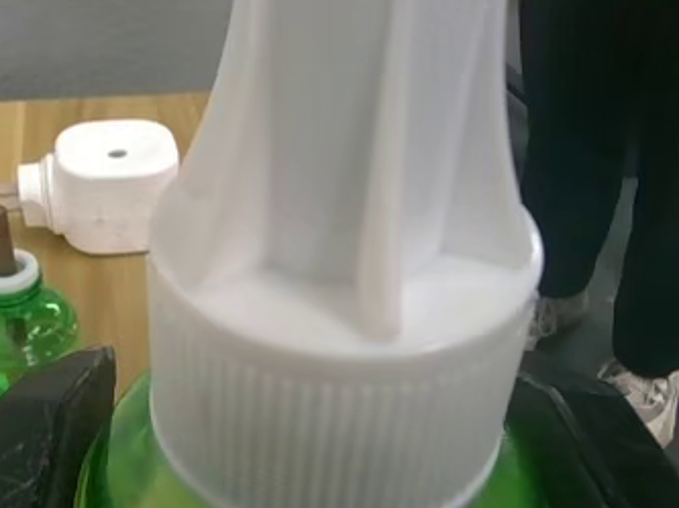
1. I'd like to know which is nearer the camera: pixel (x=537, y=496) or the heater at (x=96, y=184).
pixel (x=537, y=496)
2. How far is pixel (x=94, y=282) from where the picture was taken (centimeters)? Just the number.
33.6
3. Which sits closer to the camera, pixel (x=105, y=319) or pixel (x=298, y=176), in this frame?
pixel (x=298, y=176)
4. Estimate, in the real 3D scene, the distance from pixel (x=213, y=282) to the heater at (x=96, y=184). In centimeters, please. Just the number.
30.2
